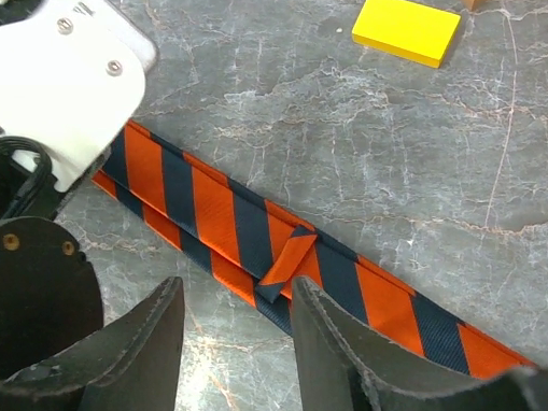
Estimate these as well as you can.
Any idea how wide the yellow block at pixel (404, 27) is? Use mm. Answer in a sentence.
For the yellow block at pixel (404, 27), the width is 28 millimeters.
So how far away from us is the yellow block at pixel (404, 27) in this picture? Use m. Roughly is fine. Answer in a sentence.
The depth of the yellow block at pixel (404, 27) is 0.25 meters.
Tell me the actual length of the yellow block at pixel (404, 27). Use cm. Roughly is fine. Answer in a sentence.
In the real world, the longest dimension of the yellow block at pixel (404, 27) is about 5 centimeters.
